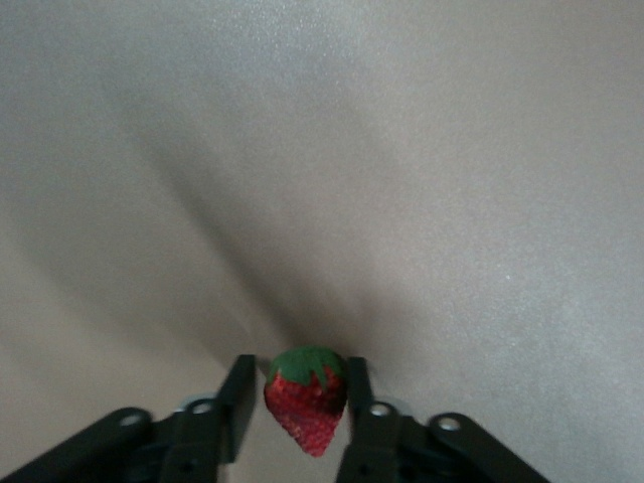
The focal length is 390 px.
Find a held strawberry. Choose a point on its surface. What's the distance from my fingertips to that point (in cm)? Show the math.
Where the fingertips would meet: at (300, 393), depth ≈ 16.4 cm
Held strawberry: at (305, 408), depth ≈ 13.7 cm
Ahead = object depth - fingertip depth = 13.7 - 16.4 = -2.7 cm
Right of the fingertips ≈ 0.3 cm
Down from the fingertips ≈ -0.5 cm
Distance = √(ahead² + right² + down²) = √((-2.7)² + 0.3² + (-0.5)²) = 2.8 cm
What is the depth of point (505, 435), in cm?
15.4
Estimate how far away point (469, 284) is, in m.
0.147
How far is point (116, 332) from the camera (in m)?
0.167
